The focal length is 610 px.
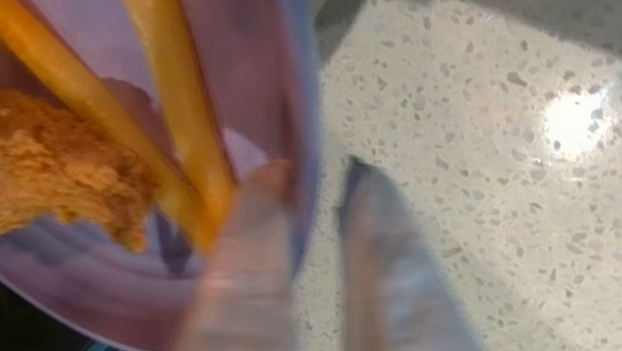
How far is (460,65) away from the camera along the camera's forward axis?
18.4 centimetres

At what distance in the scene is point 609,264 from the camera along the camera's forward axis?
0.20 meters

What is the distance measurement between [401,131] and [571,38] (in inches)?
2.31

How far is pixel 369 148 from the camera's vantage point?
0.21 m

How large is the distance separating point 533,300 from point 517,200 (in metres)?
0.04

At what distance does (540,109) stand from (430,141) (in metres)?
0.04

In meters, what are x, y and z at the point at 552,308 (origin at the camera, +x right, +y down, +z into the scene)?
(0.084, 0.047, 0.220)

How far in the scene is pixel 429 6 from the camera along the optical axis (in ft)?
0.58

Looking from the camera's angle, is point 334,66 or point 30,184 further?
point 334,66

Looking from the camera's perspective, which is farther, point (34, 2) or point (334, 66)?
point (334, 66)

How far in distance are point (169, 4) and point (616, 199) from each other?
139 millimetres

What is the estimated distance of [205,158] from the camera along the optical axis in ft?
0.46

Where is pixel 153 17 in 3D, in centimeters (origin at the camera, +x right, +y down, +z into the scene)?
(-3.4, -3.3, 12.7)

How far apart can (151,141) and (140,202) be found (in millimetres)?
16

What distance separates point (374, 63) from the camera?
19.6 cm

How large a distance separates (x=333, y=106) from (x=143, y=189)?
3.11 inches

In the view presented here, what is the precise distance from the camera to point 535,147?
0.19 m

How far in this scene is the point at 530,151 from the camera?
7.45 inches

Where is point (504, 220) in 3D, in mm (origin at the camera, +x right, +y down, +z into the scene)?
(63, 15, 207)

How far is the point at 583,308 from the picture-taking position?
0.700 ft
